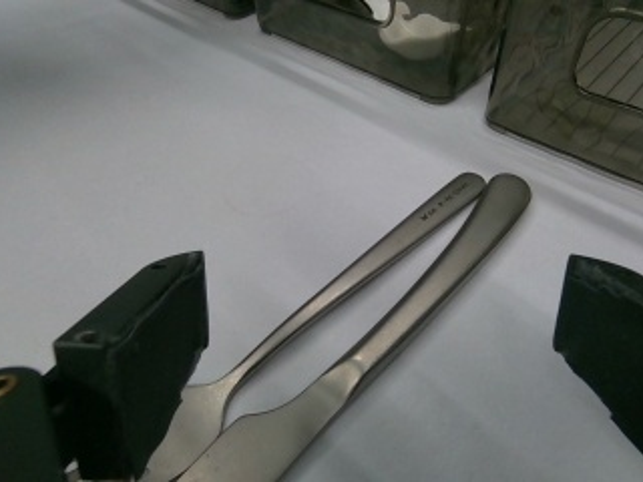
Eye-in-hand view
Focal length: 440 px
Tell me how far into the scene point (93,260) sits, measured from the camera. Give it in metres.
0.17

Between point (41,71) and point (441,239), which is at greater depth?
point (41,71)

Which is farther away in this picture, point (264,213) or point (65,328)?
point (264,213)

What is the direct line distance between point (41,71) and point (264,213) (metres)?
0.21

